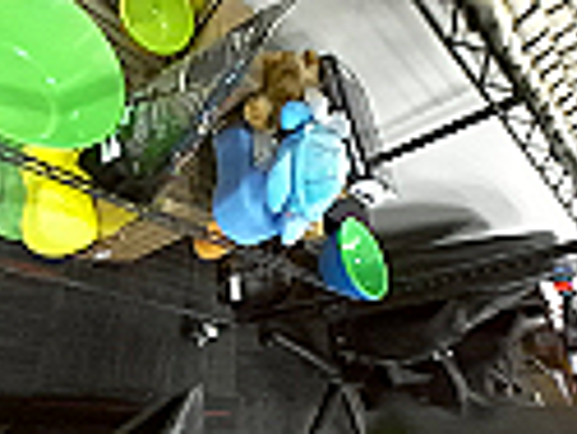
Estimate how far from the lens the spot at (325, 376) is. 1.74m.
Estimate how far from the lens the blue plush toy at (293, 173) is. 0.60m.
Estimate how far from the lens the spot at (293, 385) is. 1.57m.
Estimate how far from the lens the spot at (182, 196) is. 0.71m.
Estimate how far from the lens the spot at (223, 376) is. 1.32m.
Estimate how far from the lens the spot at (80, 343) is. 0.99m.
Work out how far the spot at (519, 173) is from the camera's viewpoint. 1.30m.
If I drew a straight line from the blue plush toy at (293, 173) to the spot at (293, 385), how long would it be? 1.20m.
